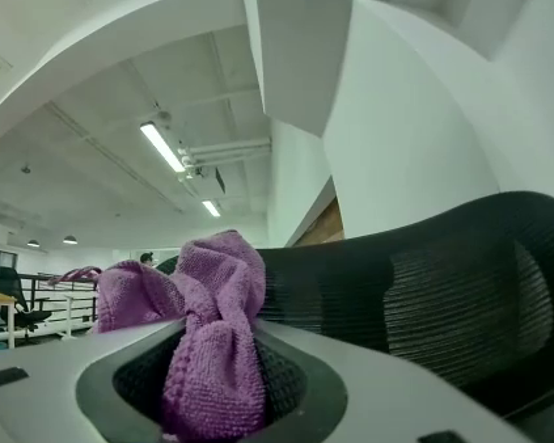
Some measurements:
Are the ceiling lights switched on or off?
Switched on.
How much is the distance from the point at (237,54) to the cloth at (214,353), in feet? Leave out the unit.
7.8
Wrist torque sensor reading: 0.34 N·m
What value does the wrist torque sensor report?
The wrist torque sensor reports 0.34 N·m.
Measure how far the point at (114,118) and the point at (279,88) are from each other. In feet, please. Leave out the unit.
9.3
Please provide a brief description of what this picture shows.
The picture shows a purple cloth in front of the black mesh back of what appears to be an office chair, inside a white-walled room.
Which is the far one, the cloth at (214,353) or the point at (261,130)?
point at (261,130)
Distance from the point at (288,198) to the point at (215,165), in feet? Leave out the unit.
6.3
